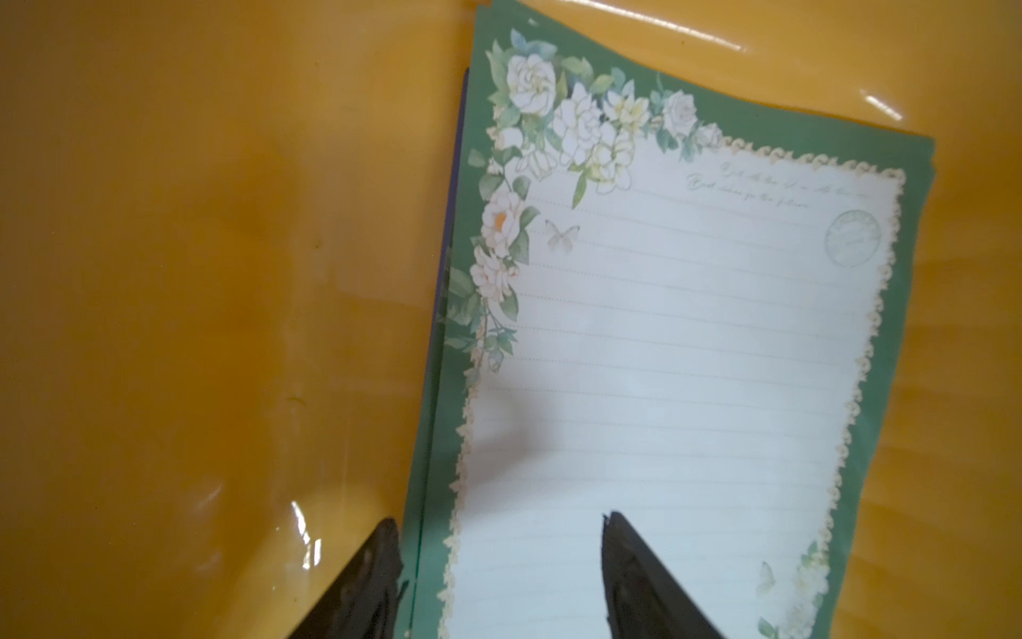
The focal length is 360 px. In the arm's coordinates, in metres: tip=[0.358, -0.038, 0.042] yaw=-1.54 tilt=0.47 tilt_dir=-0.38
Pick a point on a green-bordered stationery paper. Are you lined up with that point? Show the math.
Green-bordered stationery paper: pixel (664, 332)
Where the gripper would land: (491, 496)
Offset right in the picture ≈ 0.058 m
Offset up in the picture ≈ 0.047 m
Picture right, in the arm's axes = (cos(yaw), sin(yaw)) = (cos(-1.54), sin(-1.54)) = (0.031, -1.000)
Picture up, in the arm's axes = (-sin(yaw), cos(yaw)) = (1.000, 0.031)
Move = offset right × picture right + offset up × picture up = 0.058 × (0.031, -1.000) + 0.047 × (1.000, 0.031) = (0.049, -0.057) m
Goal = tip + move = (0.358, -0.038) + (0.049, -0.057) = (0.407, -0.095) m
Length of the move = √(0.049² + (-0.057)²) = 0.075 m
Lined up (within 0.02 m)? 0.075 ≥ 0.02, so no
